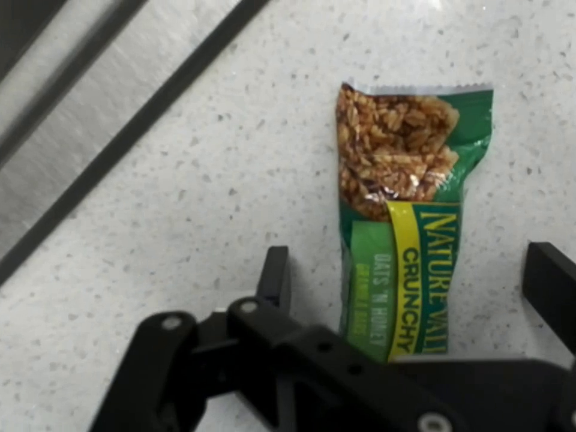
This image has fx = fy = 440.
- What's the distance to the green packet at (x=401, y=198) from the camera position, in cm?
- 13.6 cm
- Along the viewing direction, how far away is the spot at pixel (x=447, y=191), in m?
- 0.135 m
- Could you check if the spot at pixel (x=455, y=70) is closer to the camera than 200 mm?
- Yes
